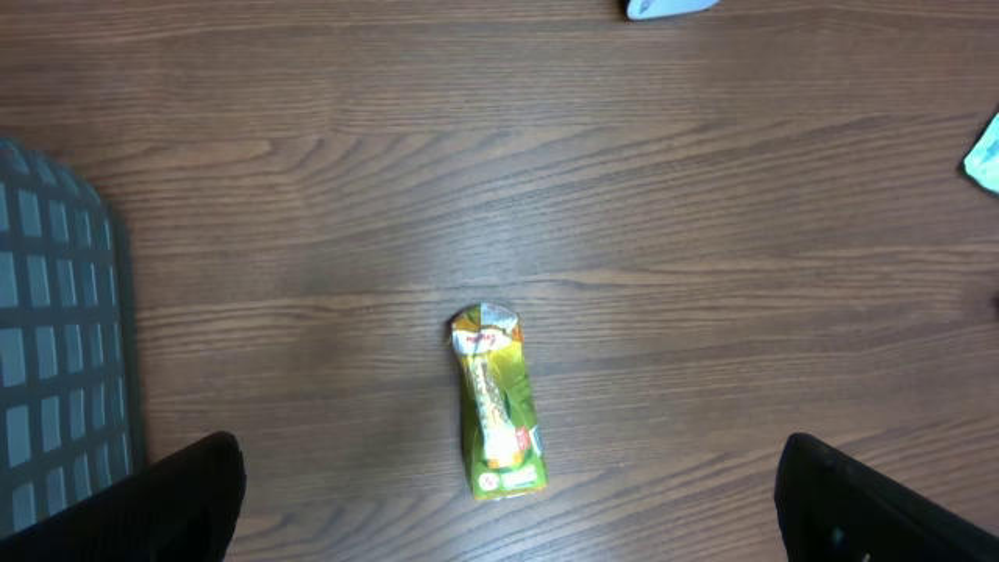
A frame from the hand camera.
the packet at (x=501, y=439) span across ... 5.2 cm
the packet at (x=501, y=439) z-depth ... 35.7 cm
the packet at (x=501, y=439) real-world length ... 14.1 cm
